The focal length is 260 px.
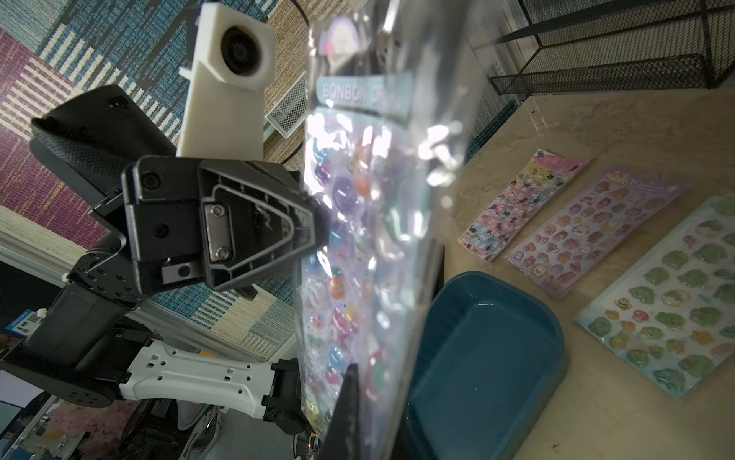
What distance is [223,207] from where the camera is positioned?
0.447 feet

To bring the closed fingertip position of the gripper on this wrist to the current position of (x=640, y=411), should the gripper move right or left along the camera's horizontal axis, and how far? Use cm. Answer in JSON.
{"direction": "right", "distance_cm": 26.0}

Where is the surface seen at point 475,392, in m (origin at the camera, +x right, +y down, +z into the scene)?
(0.151, 0.205, 0.345)

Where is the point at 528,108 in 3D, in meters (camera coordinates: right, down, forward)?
(0.384, -0.258, 0.596)

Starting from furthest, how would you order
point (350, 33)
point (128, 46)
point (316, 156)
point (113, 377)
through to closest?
1. point (128, 46)
2. point (113, 377)
3. point (316, 156)
4. point (350, 33)

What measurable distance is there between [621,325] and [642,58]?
0.410 m

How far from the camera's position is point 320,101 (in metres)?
0.089

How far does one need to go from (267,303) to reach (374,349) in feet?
2.377

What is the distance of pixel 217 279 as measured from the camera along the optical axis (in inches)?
5.38

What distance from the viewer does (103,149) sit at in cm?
16.6

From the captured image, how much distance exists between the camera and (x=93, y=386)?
323mm

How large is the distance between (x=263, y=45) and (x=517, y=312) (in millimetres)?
405

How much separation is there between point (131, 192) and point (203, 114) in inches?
2.08

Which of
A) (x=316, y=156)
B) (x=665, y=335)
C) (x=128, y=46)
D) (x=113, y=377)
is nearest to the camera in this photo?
(x=316, y=156)

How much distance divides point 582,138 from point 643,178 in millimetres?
133

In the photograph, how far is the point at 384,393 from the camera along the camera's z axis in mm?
71

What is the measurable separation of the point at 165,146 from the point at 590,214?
1.658 ft

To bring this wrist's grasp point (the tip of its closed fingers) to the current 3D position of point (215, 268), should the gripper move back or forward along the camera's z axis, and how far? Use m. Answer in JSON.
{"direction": "forward", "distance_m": 0.038}

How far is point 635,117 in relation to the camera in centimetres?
40.7

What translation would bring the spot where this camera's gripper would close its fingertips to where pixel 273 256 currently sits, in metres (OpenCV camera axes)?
(-0.042, -0.038, 0.025)

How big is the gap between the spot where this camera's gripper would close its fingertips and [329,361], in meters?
0.025

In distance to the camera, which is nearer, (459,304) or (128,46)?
(459,304)

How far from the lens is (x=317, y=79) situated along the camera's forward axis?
0.088m

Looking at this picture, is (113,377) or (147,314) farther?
(147,314)

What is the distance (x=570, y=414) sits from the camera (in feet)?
0.890

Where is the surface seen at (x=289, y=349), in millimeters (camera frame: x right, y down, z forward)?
(-212, 326, 744)

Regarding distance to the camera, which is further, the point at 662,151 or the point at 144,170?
the point at 662,151
